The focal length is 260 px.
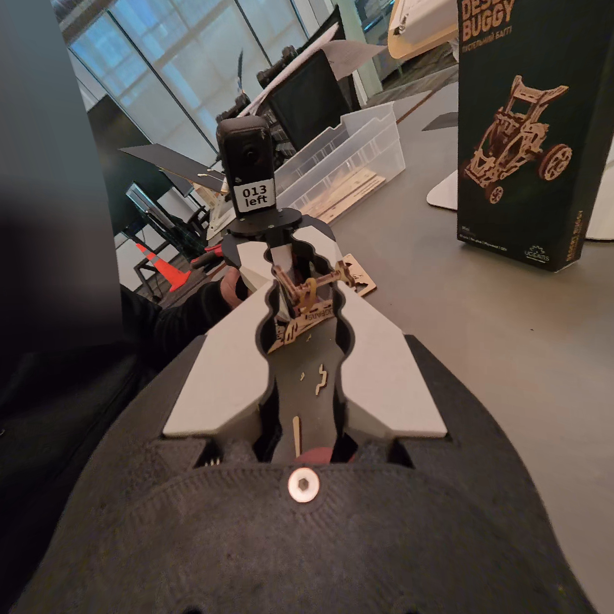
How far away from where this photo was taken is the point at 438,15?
211mm

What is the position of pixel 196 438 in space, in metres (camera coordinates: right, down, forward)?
(-0.026, 0.031, 0.062)

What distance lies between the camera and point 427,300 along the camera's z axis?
24.5 centimetres

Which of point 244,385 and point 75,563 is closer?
point 75,563

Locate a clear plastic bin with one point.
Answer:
[349, 166]

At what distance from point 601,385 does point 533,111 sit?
165 mm

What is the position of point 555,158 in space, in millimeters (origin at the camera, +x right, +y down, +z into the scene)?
(151, -90, 156)

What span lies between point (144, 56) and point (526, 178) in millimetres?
5471

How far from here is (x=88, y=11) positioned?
3057mm

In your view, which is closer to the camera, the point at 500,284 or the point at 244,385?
the point at 244,385

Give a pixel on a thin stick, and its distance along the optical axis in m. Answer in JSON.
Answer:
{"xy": [296, 435], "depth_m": 0.225}

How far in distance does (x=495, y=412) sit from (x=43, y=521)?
0.305 meters

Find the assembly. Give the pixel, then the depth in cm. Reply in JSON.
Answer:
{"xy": [309, 289], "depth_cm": 15.3}

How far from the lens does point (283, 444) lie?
23.3 centimetres

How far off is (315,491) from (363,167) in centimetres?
47.4

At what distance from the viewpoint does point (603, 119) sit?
136 millimetres

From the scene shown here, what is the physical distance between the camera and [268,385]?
7.4 cm

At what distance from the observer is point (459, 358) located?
0.195 m

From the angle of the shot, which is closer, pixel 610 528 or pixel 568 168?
pixel 610 528

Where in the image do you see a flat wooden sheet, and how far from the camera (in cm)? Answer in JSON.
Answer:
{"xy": [362, 282], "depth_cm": 31.3}

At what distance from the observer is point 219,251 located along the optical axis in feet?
2.299

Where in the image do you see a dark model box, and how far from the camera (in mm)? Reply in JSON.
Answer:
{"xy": [531, 133], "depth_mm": 162}
